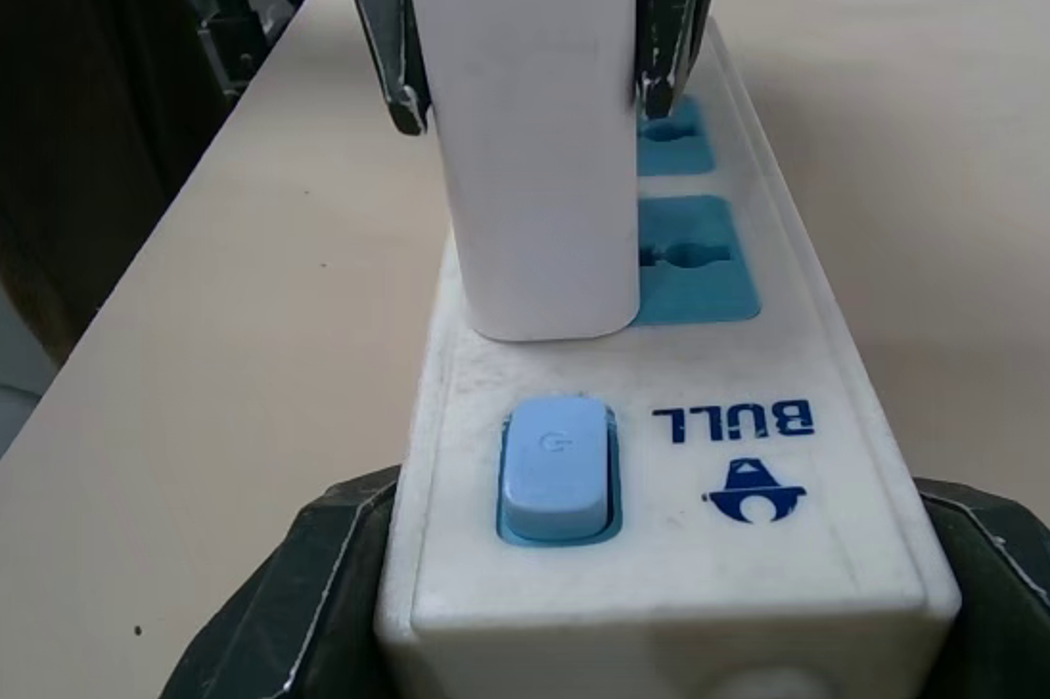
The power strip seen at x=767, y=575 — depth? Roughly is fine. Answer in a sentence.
The power strip seen at x=767, y=575 is at a depth of 3 inches.
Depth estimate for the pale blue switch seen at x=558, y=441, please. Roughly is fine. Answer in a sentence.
The distance from the camera to the pale blue switch seen at x=558, y=441 is 3 inches.
